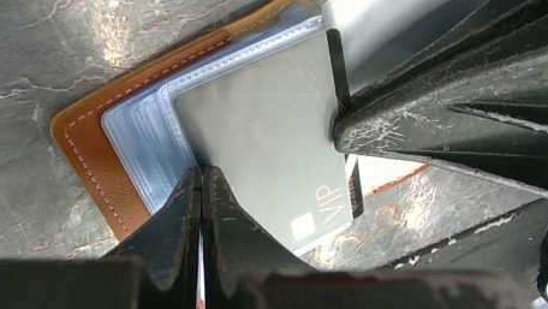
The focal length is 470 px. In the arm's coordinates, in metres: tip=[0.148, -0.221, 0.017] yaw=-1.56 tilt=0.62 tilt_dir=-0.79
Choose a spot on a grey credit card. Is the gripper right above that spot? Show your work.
Grey credit card: at (272, 140)
Going straight down, the gripper lands at: (186, 165)
Gap right in the image ≈ 0.025 m
Gap up in the image ≈ 0.010 m
Image right, in the arm's axes = (cos(yaw), sin(yaw)) = (cos(-1.56), sin(-1.56)) = (0.011, -1.000)
Image up, in the arm's axes = (-sin(yaw), cos(yaw)) = (1.000, 0.011)
Move = gap right × image right + gap up × image up = 0.025 × (0.011, -1.000) + 0.010 × (1.000, 0.011) = (0.010, -0.025) m
New position = tip + move = (0.148, -0.221) + (0.010, -0.025) = (0.158, -0.246) m
Length of the move = √(0.010² + (-0.025)²) = 0.027 m
Lined up (within 0.02 m)? 0.027 ≥ 0.02, so no
